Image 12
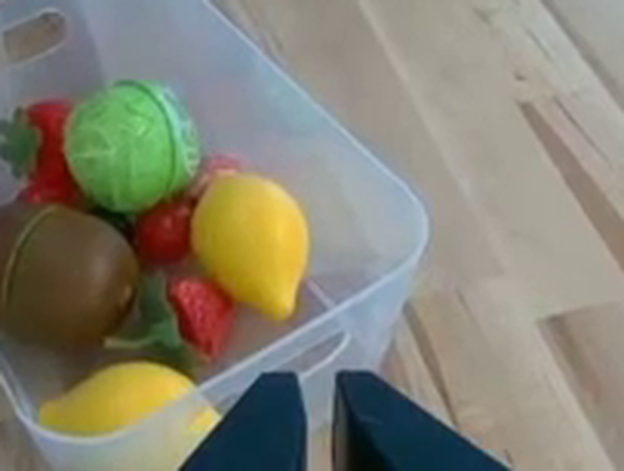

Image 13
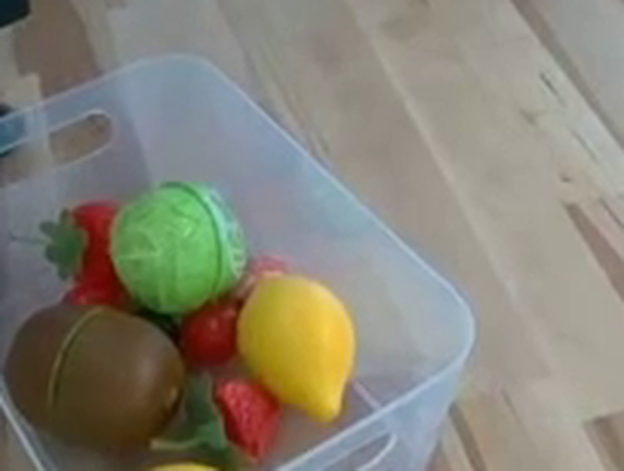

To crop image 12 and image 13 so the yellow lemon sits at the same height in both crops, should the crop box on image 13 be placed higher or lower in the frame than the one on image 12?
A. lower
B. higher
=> A
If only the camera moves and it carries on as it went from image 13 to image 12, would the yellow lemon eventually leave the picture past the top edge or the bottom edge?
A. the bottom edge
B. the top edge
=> B
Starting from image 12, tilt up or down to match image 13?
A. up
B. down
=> A
